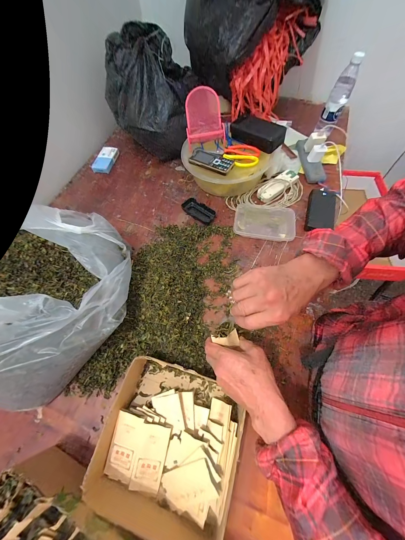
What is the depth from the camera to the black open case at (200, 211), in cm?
63.4
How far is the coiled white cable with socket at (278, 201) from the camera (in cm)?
65.2
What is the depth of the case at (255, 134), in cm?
61.3
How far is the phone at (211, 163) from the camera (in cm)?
59.0
